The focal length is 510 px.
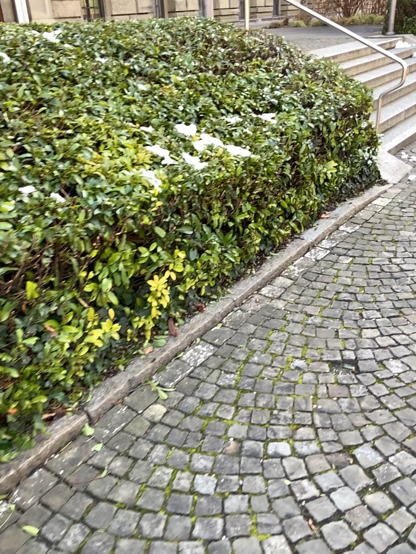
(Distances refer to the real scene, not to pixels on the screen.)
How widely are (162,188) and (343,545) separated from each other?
1.76 metres

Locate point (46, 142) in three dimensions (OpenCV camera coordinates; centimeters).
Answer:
(-77, -64, 242)

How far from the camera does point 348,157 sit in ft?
14.5

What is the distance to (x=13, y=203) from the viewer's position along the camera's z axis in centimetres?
206

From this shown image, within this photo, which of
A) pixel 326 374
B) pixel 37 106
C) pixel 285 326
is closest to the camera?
pixel 326 374

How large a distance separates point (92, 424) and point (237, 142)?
1.95 metres

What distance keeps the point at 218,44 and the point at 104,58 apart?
1.41m

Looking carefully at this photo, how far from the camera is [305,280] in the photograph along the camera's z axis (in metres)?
3.32

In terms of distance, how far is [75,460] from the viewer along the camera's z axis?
79.4 inches

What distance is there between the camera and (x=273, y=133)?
3516mm

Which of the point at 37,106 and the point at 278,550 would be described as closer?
the point at 278,550

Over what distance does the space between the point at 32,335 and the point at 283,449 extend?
3.60 ft

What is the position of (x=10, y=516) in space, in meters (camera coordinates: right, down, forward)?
(-0.70, 0.86, 1.82)

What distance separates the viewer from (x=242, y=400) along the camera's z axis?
231 cm

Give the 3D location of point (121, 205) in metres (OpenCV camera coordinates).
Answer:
(-0.41, -0.34, 2.40)

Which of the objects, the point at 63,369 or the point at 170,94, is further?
the point at 170,94

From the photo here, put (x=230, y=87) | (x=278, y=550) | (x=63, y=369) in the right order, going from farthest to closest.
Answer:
(x=230, y=87) → (x=63, y=369) → (x=278, y=550)

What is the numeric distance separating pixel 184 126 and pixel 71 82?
70 cm

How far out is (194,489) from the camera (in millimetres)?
1865

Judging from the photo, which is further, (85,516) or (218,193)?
(218,193)

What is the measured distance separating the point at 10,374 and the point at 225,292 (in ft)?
4.88

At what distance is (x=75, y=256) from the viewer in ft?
7.29

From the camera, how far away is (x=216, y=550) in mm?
1648
